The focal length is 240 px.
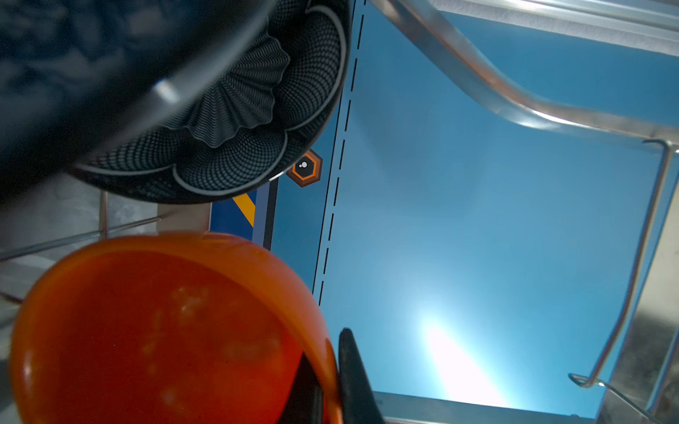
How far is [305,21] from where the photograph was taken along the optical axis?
0.100 meters

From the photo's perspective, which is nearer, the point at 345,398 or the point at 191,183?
the point at 345,398

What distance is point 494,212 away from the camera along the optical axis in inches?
12.26

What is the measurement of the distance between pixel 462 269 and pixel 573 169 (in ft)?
0.591

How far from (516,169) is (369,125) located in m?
0.194

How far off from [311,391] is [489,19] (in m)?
0.374

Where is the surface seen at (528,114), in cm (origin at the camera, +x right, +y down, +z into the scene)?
(11.4, -5.0, 13.8)

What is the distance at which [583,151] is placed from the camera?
297mm

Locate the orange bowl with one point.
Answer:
[158,331]

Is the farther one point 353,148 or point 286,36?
point 353,148

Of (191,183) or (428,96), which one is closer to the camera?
(191,183)

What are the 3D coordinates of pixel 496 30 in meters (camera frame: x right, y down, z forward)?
(0.191, -0.191, 0.276)

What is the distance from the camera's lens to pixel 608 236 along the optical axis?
0.314 meters

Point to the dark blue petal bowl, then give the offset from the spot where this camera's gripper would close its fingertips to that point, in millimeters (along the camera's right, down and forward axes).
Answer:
[239,110], offset (-46, -95, 23)

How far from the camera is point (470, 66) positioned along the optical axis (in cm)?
13.1

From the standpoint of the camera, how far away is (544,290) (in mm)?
328

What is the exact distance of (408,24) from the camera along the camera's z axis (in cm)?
13.5

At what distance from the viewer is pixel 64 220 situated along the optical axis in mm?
126

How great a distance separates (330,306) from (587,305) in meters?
0.358
